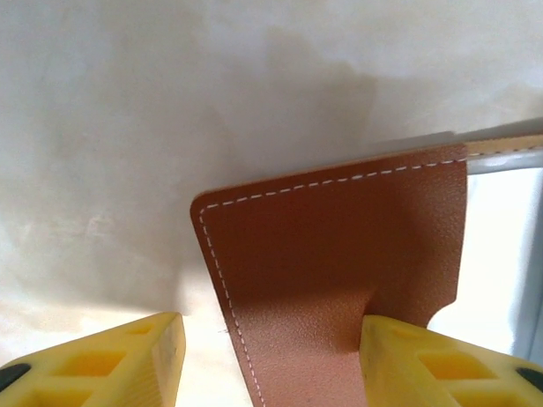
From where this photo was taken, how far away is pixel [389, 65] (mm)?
That's 64 millimeters.

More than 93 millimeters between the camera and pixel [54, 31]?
No.

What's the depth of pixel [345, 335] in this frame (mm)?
Estimated at 93 millimeters.

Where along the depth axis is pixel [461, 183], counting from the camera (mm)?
About 73 millimeters from the camera.

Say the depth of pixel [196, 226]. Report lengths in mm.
It's about 80 millimeters away.

